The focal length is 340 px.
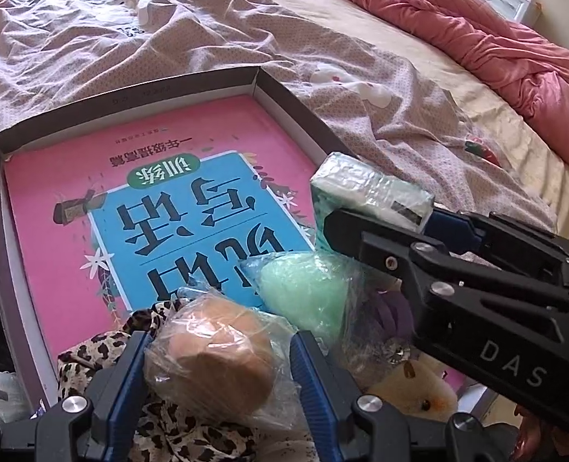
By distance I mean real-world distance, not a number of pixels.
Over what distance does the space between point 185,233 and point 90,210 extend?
0.062 m

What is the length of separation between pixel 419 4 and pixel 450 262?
0.699 metres

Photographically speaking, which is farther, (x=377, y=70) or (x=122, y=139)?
(x=377, y=70)

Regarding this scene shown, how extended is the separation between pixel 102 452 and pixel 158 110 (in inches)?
9.45

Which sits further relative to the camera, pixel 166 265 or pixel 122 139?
pixel 122 139

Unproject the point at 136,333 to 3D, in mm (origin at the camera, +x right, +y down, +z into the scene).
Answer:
(-51, 36, 106)

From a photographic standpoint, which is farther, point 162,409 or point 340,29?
point 340,29

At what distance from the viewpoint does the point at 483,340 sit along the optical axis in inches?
2.74

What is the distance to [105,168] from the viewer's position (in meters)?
0.198

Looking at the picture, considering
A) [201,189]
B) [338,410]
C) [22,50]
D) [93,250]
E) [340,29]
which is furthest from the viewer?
[340,29]

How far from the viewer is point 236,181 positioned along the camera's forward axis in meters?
0.222

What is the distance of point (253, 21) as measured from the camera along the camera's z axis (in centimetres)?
37.9

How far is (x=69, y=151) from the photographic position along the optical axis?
0.194 meters

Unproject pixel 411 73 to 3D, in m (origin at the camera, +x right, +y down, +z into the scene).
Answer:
(0.157, -0.186, 0.350)

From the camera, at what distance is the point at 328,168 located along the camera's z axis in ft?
0.475

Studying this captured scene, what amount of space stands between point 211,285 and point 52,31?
0.416 meters

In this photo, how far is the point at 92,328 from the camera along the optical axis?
14.4cm

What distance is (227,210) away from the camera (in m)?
0.207

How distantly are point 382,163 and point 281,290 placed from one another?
0.168 meters

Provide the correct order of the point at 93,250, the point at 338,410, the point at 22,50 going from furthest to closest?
the point at 22,50
the point at 93,250
the point at 338,410

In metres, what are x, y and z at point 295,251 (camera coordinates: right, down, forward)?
(0.007, 0.012, 0.205)

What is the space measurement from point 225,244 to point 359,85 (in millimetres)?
229

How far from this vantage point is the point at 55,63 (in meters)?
0.268
